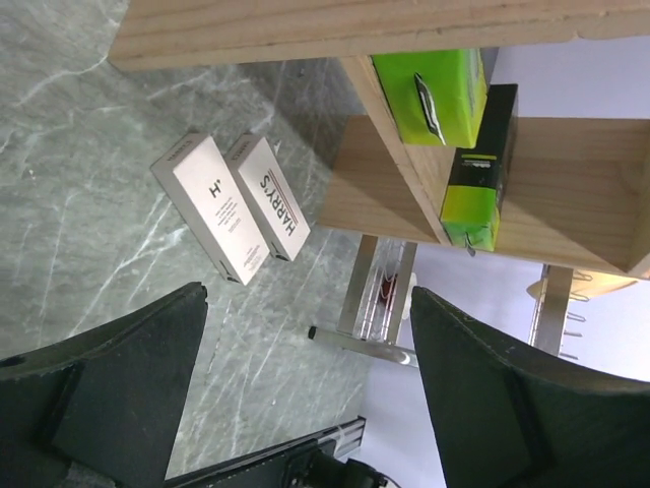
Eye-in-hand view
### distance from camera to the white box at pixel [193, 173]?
36.5 centimeters

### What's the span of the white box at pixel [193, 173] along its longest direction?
16.7 centimeters

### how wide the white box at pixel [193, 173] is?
6.1 centimeters

